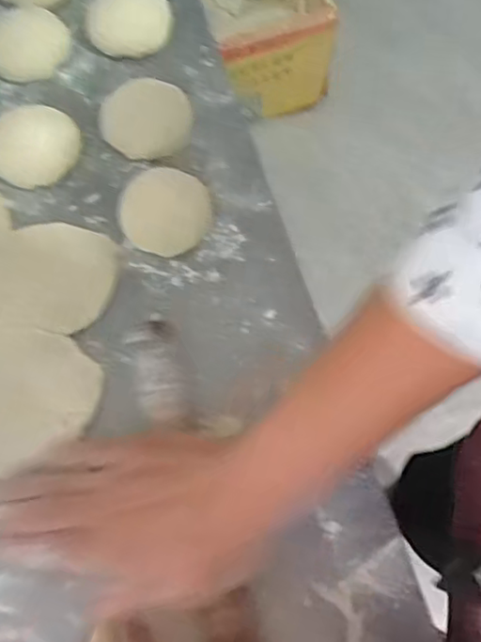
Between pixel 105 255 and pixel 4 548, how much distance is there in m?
0.20

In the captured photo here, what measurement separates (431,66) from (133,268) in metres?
1.33

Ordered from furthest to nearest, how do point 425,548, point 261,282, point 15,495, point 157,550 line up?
point 425,548 > point 261,282 > point 15,495 > point 157,550

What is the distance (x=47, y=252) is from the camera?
44.5 cm

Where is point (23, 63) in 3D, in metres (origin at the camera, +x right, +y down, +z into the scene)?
(-0.179, -0.213, 0.515)

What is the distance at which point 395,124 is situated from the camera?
1.50 metres

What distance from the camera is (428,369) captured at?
29.1 centimetres

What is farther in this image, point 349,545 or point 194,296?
point 194,296

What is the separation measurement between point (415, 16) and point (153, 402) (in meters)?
1.46

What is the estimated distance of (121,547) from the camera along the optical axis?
1.095 feet

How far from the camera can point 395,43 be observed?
1493mm

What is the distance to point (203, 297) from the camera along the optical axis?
45.1cm

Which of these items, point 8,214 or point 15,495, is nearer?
point 15,495

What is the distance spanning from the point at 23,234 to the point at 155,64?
0.610 feet

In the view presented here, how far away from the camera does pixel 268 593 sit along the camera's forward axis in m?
0.39

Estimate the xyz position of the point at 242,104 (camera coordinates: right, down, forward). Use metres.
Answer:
(0.005, -0.495, 1.425)

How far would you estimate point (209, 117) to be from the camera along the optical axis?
510 mm

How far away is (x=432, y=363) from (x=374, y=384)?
31 mm

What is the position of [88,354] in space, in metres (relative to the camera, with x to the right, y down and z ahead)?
(-0.103, 0.023, 0.429)

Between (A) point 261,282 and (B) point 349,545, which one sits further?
(A) point 261,282

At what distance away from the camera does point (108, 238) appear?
46.6 centimetres

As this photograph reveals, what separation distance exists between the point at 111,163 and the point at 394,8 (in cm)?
129.1

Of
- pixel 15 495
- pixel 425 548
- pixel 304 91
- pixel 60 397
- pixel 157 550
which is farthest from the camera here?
pixel 304 91
